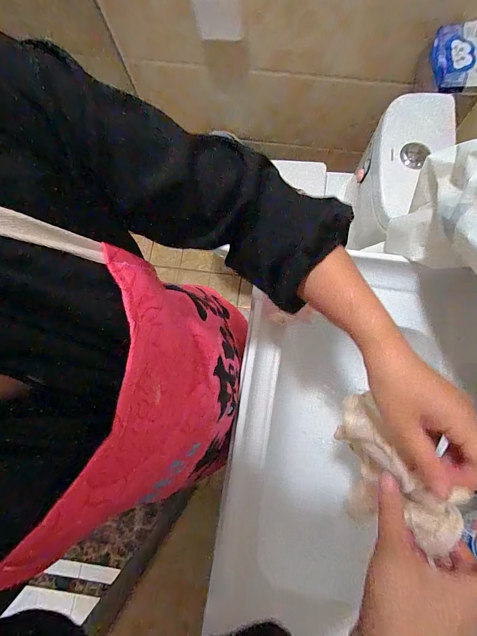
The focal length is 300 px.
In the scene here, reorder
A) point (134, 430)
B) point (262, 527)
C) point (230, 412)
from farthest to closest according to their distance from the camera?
point (262, 527) → point (230, 412) → point (134, 430)

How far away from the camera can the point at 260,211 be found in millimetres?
291

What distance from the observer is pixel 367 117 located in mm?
1029

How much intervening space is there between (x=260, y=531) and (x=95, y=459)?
51.5cm

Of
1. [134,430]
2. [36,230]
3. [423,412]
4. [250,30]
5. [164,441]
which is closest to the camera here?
[36,230]

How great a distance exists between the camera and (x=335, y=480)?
608 mm

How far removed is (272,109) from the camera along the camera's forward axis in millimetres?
1030

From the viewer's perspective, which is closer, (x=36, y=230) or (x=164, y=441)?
(x=36, y=230)

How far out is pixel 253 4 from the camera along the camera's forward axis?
791 mm

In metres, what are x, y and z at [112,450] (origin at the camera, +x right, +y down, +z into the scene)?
(-0.079, 0.085, 0.199)

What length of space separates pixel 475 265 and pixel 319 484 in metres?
0.50

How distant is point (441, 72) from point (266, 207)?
29.84 inches

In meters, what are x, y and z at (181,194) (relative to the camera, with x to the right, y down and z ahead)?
(-0.053, -0.115, 0.284)

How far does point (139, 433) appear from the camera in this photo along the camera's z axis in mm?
221

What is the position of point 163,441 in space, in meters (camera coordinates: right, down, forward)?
(-0.065, 0.110, 0.273)

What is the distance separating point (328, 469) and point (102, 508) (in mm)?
516

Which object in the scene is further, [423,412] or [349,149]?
[349,149]

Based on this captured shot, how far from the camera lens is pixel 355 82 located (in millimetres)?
918

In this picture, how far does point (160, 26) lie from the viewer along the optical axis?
0.86m

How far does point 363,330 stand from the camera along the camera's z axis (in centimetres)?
26.3

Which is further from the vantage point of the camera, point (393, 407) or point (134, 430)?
point (393, 407)

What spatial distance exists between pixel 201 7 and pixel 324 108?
0.47m

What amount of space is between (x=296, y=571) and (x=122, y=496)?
0.46 metres
